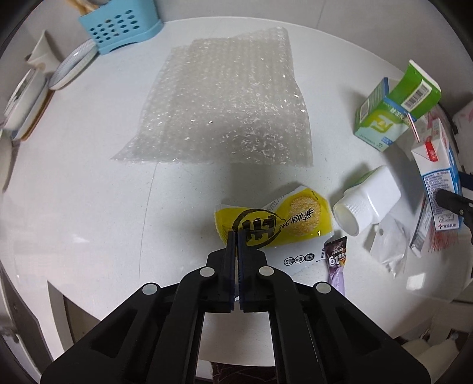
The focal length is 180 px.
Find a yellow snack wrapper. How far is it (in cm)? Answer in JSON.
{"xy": [298, 216], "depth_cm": 13.4}
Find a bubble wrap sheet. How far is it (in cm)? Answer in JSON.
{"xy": [224, 100], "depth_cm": 18.6}
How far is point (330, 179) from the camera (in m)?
0.166
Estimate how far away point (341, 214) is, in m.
0.145
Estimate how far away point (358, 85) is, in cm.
19.4
